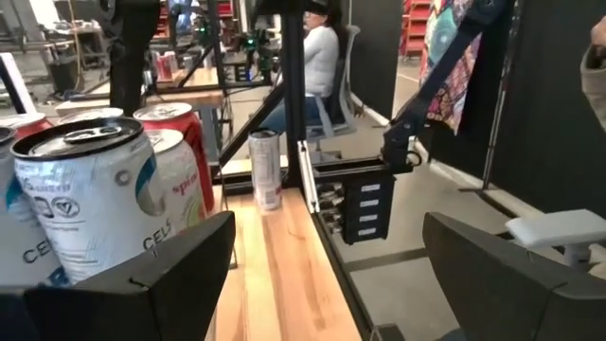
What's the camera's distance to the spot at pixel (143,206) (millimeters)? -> 151 millimeters or so.
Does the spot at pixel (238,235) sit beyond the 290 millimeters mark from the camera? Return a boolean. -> true
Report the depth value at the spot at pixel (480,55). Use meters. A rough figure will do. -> It's 2.00 meters away.
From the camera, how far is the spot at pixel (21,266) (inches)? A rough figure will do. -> Around 6 inches.
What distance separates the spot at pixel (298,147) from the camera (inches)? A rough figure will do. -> Maybe 25 inches.
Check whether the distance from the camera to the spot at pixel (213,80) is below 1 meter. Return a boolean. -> false
